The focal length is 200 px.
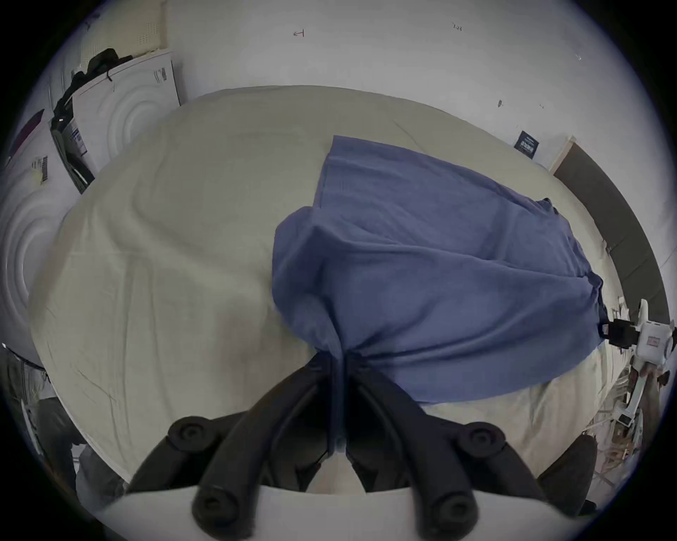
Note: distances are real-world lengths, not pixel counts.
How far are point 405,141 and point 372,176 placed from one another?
0.535 feet

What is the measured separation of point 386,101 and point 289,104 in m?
0.354

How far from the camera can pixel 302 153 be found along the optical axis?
23.4 cm

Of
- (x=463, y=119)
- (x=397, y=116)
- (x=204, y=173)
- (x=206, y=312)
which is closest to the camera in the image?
(x=206, y=312)

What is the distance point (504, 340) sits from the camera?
147 mm

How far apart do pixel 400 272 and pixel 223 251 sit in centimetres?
15.2

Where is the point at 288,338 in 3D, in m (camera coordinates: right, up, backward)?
(-0.034, -0.046, -0.129)

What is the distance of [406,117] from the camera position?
41.1 cm

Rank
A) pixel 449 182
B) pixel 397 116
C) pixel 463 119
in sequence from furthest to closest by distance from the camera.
pixel 463 119 → pixel 397 116 → pixel 449 182

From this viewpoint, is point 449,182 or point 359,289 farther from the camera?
point 449,182

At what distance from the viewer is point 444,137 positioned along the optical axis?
0.367 meters

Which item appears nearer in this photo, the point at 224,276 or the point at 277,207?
the point at 224,276

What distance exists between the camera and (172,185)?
190 mm

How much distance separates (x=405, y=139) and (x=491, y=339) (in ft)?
1.134

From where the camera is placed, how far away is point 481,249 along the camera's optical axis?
0.195m

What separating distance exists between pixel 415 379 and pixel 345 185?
0.201 meters

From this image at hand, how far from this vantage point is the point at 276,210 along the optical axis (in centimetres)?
17.9

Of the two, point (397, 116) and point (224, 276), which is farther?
point (397, 116)

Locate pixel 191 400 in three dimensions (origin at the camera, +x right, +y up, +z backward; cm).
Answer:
(-10.5, -9.2, -9.7)

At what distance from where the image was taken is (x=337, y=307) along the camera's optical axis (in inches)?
5.69

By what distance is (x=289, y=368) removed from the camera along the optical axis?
0.119m

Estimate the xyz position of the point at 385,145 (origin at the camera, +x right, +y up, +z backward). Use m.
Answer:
(0.067, 0.182, -0.248)

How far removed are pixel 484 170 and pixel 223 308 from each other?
1.577 feet
